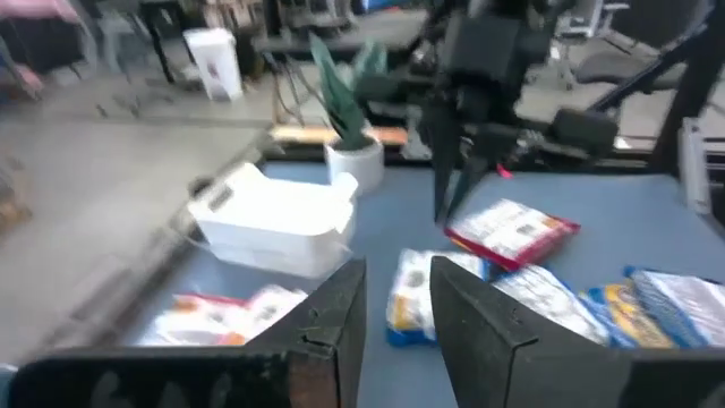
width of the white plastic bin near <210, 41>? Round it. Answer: 41 cm
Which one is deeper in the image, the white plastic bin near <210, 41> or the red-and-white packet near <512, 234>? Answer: The white plastic bin
